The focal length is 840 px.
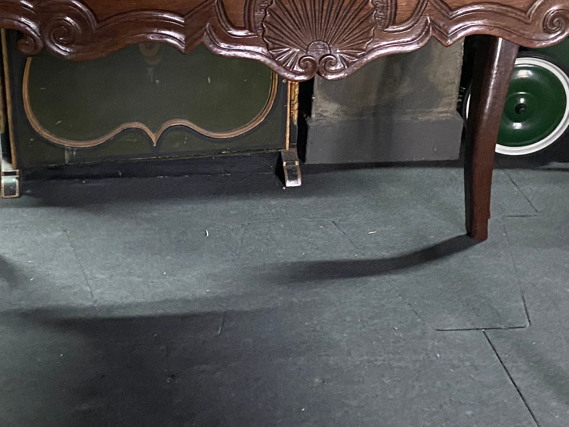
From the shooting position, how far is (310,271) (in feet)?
6.13

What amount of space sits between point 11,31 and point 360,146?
97 centimetres

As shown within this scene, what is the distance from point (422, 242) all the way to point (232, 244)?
0.45 m

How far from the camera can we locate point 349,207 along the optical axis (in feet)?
6.97

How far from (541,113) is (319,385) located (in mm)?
1148

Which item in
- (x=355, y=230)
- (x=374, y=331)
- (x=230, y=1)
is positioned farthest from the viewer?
(x=355, y=230)

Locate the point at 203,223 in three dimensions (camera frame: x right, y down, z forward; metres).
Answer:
(-0.20, 0.02, 2.03)

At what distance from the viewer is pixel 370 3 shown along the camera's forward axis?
1.10 meters

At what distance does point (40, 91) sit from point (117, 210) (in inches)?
13.7

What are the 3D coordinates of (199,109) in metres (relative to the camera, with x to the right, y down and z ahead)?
(-0.22, -0.27, 2.12)

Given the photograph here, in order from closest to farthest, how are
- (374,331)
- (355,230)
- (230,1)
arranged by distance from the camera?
(230,1)
(374,331)
(355,230)

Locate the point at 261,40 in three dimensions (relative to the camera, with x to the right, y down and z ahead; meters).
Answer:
(-0.03, -0.23, 1.10)

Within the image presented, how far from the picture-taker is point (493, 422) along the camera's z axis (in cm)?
150

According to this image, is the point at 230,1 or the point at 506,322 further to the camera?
the point at 506,322

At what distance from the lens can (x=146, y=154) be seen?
2.16 meters

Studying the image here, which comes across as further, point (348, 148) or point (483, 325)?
point (348, 148)

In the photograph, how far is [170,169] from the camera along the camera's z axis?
2215 millimetres

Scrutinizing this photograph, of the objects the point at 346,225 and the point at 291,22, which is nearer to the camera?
the point at 291,22

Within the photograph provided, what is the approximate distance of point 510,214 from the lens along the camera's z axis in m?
2.13

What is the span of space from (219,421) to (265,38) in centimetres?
70

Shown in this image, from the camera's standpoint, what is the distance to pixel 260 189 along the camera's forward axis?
2.19 meters

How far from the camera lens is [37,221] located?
2004 millimetres

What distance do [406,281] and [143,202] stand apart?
69 cm
